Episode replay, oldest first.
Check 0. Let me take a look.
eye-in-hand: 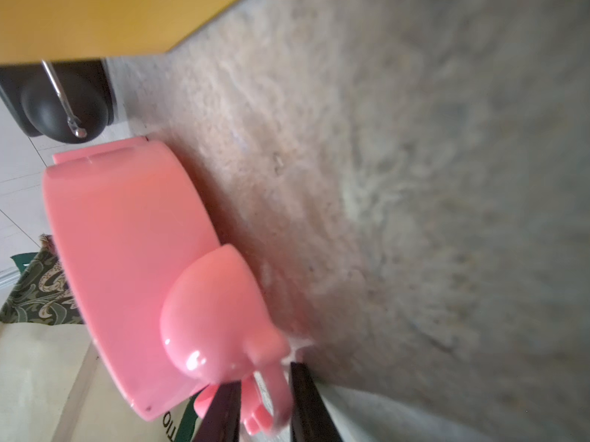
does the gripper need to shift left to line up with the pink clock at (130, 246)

yep

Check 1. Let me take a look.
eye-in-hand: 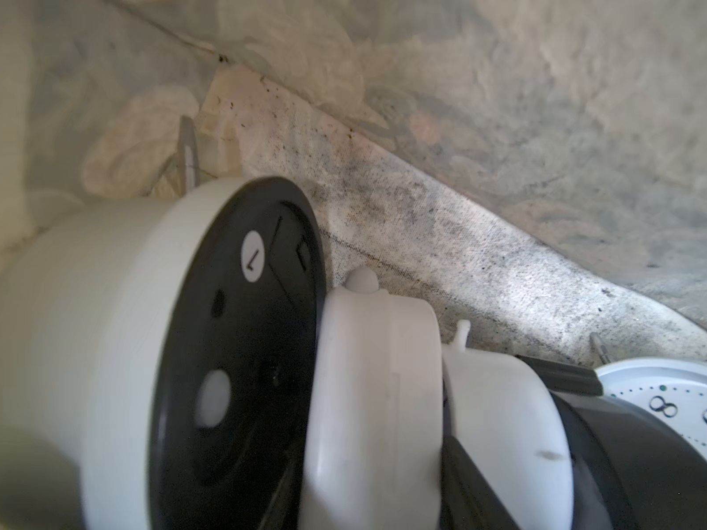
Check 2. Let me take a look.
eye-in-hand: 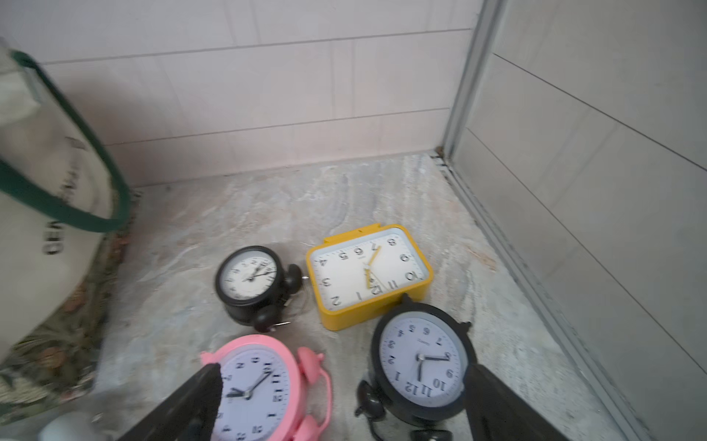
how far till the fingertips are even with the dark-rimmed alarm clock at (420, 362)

104mm

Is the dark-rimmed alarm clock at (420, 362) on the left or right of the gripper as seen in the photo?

right

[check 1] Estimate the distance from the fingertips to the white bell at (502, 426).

40mm

